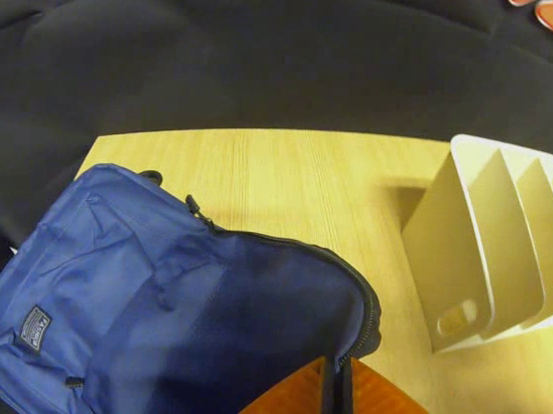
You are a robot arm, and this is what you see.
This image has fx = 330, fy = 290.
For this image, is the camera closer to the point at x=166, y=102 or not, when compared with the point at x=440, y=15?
No.
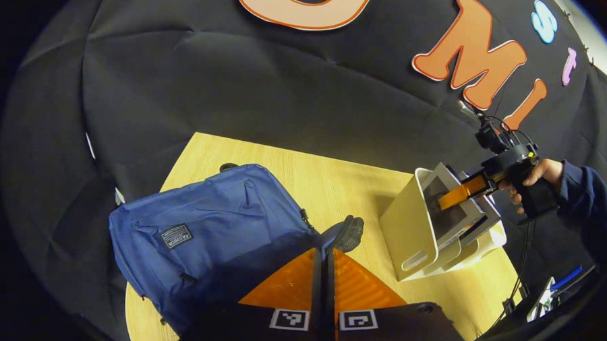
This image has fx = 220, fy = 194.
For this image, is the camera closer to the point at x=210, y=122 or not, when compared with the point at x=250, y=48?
No.
